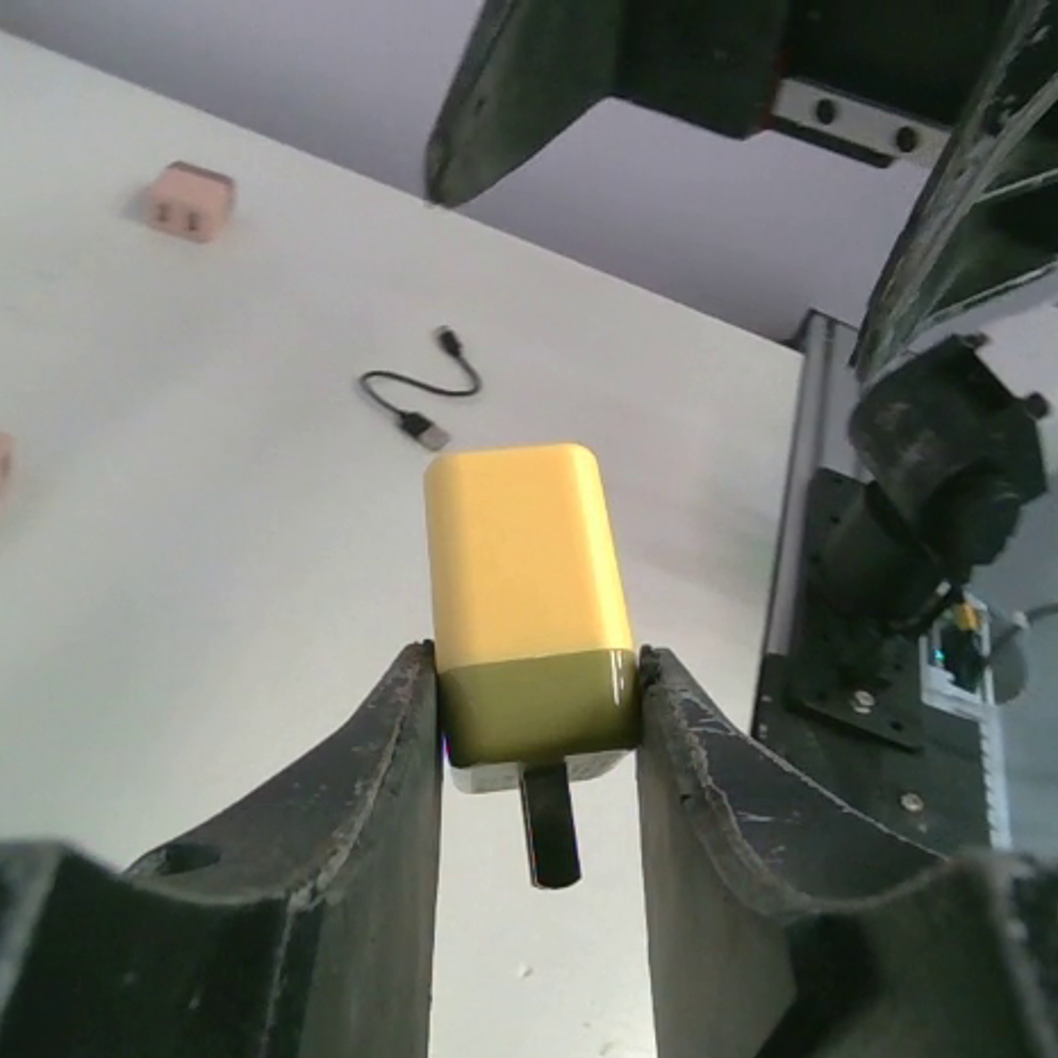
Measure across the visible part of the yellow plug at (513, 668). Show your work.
Actual size: about 2.6 cm
Endpoints: (438, 673), (635, 660)
Size in pixels = sqrt((635 - 438)^2 + (673 - 660)^2) = 197 px
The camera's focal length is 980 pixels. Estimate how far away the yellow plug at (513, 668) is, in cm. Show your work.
Distance = focal length * actual size / size in pixels = 980 * 2.6 / 197 = 12.9 cm
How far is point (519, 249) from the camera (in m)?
0.721
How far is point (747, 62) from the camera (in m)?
0.223
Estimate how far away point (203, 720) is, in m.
0.387
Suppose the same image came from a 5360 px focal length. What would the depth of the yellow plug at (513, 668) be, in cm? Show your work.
Distance = focal length * actual size / size in pixels = 5360 * 2.6 / 197 = 70.7 cm
